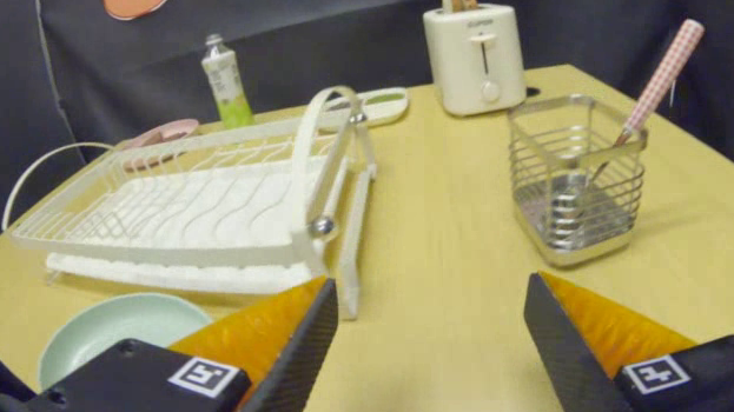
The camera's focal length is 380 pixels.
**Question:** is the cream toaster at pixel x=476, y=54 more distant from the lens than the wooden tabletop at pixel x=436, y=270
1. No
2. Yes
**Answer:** 2.

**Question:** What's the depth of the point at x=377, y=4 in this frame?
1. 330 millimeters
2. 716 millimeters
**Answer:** 2.

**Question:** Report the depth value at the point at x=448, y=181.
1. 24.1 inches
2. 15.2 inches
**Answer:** 2.

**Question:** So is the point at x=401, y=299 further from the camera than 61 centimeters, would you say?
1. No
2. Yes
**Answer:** 1.

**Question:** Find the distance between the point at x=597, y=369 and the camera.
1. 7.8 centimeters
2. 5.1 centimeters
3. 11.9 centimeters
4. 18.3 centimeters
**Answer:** 1.

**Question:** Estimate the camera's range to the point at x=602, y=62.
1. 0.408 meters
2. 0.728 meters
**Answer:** 2.

